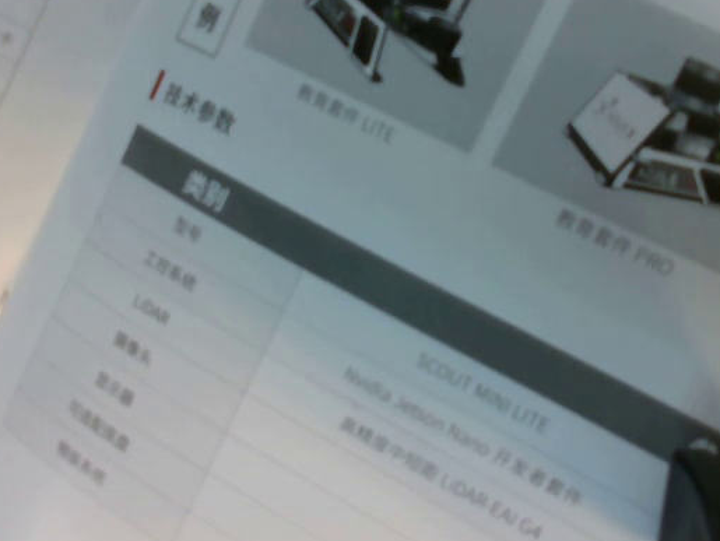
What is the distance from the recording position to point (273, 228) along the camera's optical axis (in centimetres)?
14.0

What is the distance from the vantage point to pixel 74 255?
0.155 metres

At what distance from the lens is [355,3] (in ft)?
0.454

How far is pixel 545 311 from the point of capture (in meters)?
0.127

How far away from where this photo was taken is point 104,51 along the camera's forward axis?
0.511 feet

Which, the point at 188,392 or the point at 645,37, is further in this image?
the point at 188,392

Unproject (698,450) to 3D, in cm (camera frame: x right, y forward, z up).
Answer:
(4.5, 11.2, -2.4)

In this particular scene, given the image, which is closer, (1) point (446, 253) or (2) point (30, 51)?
(1) point (446, 253)

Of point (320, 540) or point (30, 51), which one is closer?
point (320, 540)

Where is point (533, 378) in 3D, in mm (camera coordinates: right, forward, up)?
(26, 127, -16)

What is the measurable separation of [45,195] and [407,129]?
69 mm

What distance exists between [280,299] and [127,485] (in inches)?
1.69

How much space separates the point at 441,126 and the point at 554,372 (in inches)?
1.65

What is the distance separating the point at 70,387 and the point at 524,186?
0.088m

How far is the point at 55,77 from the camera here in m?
0.159

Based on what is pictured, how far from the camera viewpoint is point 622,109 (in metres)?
0.125

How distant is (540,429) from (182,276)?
0.214 ft

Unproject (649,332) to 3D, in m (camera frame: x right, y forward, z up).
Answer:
(0.042, 0.123, -0.009)

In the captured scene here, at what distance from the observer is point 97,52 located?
156 millimetres

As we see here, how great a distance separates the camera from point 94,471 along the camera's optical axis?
0.496 ft

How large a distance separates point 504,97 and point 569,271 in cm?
2.9
